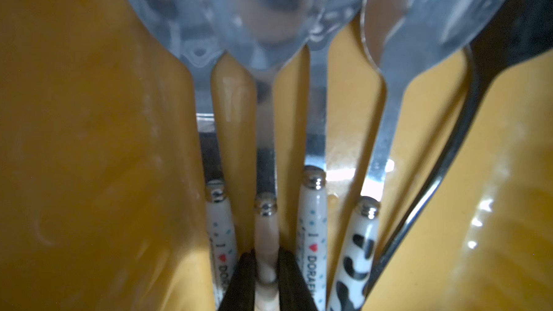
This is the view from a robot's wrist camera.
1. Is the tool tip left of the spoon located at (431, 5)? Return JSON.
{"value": true}
